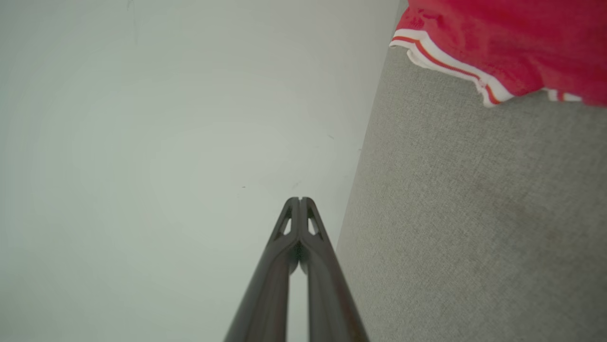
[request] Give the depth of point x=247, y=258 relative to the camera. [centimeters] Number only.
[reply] 45.6
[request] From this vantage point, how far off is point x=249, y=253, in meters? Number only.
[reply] 0.452
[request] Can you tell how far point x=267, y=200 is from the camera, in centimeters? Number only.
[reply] 42.3
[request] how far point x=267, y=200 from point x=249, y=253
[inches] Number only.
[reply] 4.7
